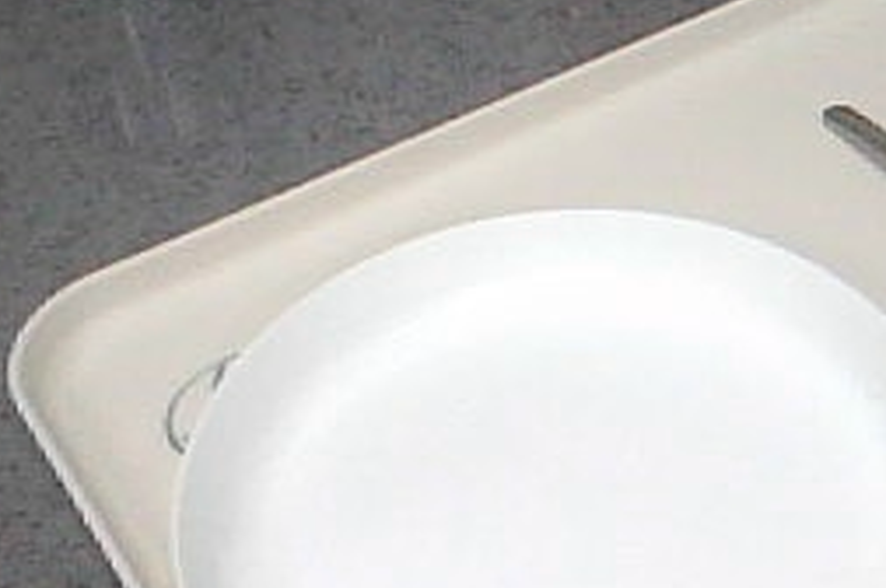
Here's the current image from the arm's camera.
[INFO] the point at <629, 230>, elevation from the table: 0.018 metres
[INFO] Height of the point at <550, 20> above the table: 0.000 metres
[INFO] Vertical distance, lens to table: 0.322 metres
